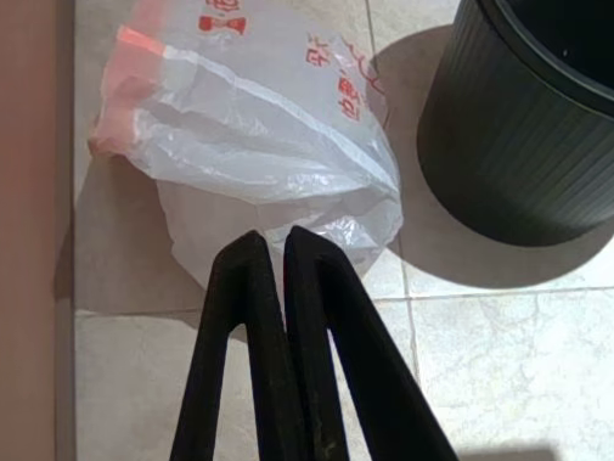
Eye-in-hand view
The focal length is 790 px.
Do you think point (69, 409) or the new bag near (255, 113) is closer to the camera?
new bag near (255, 113)

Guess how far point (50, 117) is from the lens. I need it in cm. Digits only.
69.9

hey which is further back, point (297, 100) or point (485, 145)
point (485, 145)

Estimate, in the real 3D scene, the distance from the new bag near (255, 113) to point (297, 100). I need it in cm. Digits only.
3.8

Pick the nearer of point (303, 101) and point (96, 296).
point (303, 101)

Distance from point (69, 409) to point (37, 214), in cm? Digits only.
16.9

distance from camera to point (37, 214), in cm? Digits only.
61.5

